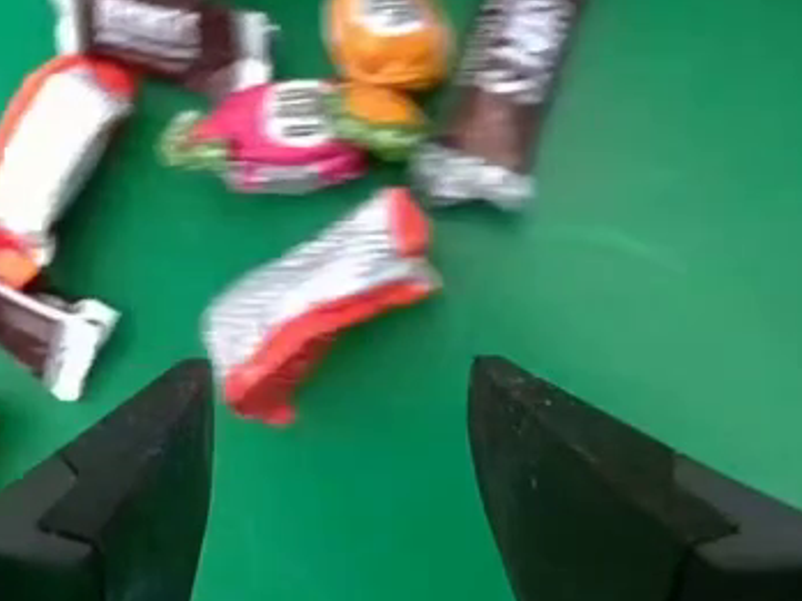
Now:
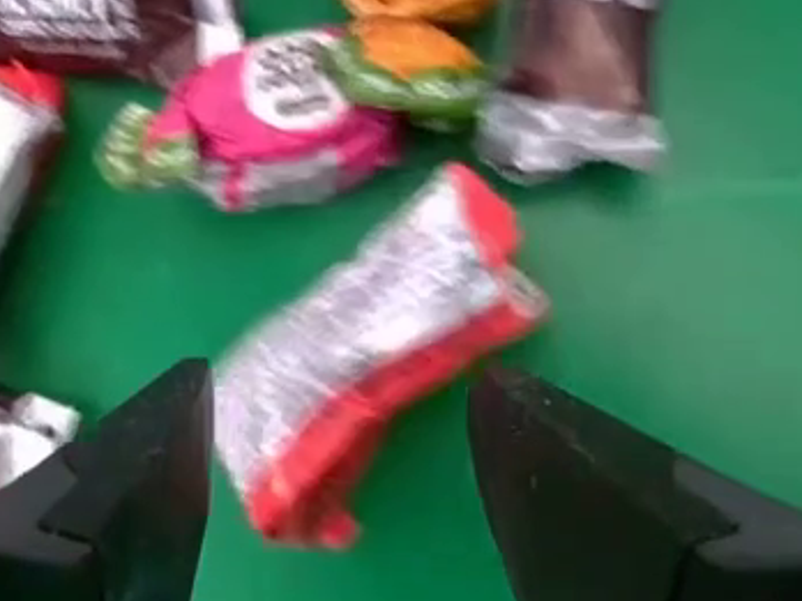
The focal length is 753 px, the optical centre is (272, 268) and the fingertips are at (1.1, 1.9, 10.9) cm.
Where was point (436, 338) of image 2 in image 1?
[362, 293]
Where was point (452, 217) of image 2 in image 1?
[387, 220]
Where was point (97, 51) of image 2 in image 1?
[166, 64]
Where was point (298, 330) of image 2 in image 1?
[274, 277]
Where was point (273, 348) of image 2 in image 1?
[256, 287]
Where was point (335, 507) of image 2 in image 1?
[284, 396]
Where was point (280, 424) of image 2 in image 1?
[253, 335]
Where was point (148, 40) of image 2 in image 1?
[203, 63]
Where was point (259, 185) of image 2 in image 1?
[264, 178]
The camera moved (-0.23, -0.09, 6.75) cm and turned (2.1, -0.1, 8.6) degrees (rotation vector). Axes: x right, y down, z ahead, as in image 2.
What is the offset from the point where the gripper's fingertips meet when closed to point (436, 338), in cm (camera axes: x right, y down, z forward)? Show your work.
Same point in image 1: (362, 293)
Lens distortion: small
Corrected for the turn = (362, 293) rotated by (-2.1, 0.1, -8.6) degrees = (368, 307)
Parallax in x = 368 − 436 = -68 px
Pixels from centre = 368 − 272 = 96 px
Depth = (focal length × move right − pixels from centre × move ahead) / parallax = (753 × (-0.23) − 96 × 6.75) / (-68) = (-173.19 − 648) / (-68) = -821.19 / (-68) = 12.1 cm
Right of the camera = (x − centre x) × depth / focal length = (436 − 272) × 12.1 / 753 = 2.6 cm
Down from the camera = (y − centre y) × depth / focal length = (338 − 268) × 12.1 / 753 = 1.1 cm
Offset = (right, down, depth) − fingertips = (2.6, 1.1, 12.1) − (1.1, 1.9, 10.9) = (1.5, -0.8, 1.2) cm
Between the fingers? maybe
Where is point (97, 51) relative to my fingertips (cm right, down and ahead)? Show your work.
Same point in image 1: (166, 64)
Lens distortion: small
Corrected for the turn = (166, 64) rotated by (-2.1, 0.1, -8.6) degrees = (141, 111)
Parallax in y = 111 − 51 = 60 px
Pixels from centre = 111 − 268 = -157 px
Depth = (focal length × move down − pixels from centre × move ahead) / parallax = (753 × (-0.09) − (-157) × 6.75) / 60 = (-67.77 − (-1059.75)) / 60 = 991.98 / 60 = 16.5 cm
Right of the camera = (x − centre x) × depth / focal length = (97 − 272) × 16.5 / 753 = -3.8 cm
Down from the camera = (y − centre y) × depth / focal length = (51 − 268) × 16.5 / 753 = -4.8 cm
Offset = (right, down, depth) − fingertips = (-3.8, -4.8, 16.5) − (1.1, 1.9, 10.9) = (-4.9, -6.7, 5.6) cm
Between the fingers? no
